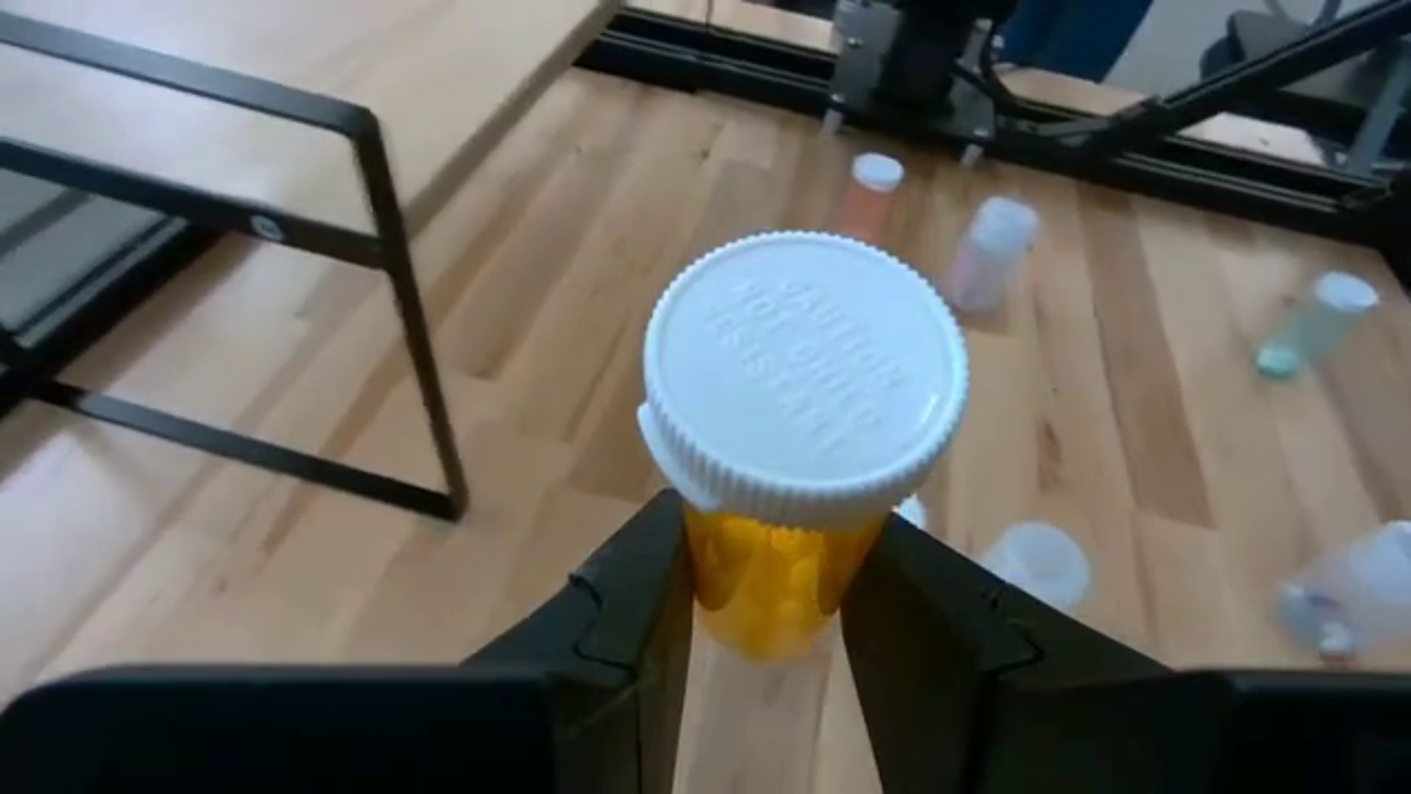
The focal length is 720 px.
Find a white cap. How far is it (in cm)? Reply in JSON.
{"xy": [805, 371], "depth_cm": 6.2}
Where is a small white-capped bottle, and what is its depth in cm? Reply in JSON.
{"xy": [1002, 232], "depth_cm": 38.3}
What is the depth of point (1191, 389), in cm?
40.2
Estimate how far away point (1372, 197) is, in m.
0.508
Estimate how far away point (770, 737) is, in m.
0.255
